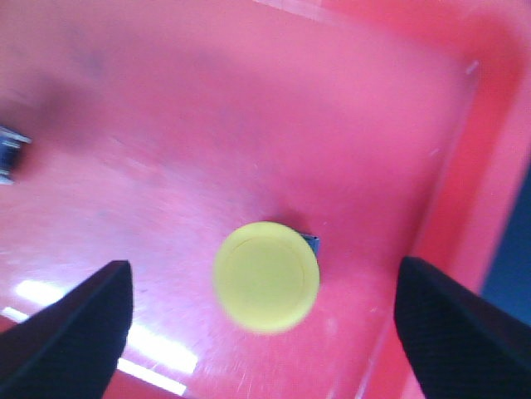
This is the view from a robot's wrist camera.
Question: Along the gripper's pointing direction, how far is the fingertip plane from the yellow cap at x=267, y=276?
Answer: 2.7 cm

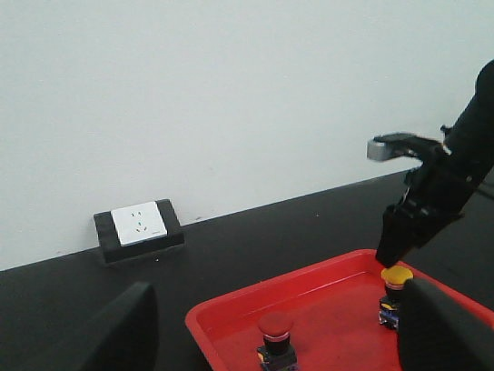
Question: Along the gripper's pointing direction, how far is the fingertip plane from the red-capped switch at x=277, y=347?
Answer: 28.8 cm

